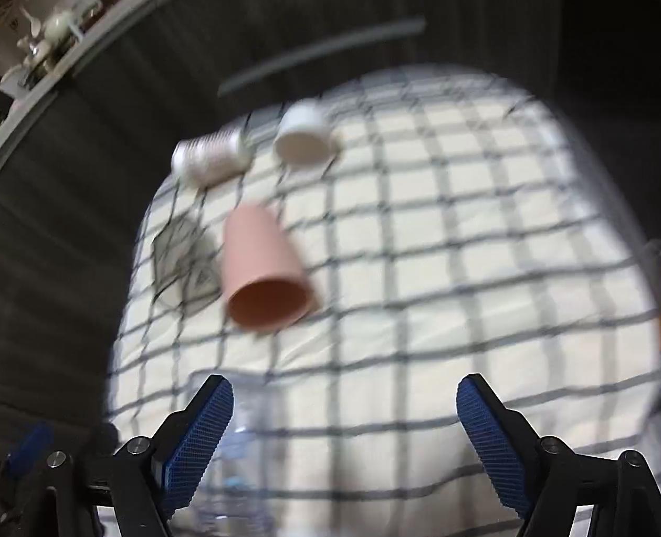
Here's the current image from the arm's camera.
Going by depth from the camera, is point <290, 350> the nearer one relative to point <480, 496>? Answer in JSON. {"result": false}
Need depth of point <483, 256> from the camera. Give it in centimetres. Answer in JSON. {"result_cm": 25.3}
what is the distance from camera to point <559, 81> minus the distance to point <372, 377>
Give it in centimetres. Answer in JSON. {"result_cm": 43.9}
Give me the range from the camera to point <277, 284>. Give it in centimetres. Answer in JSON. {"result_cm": 28.7}
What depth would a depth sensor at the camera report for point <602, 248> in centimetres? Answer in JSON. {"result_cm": 21.4}
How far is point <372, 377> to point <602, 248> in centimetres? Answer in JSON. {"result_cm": 23.7}
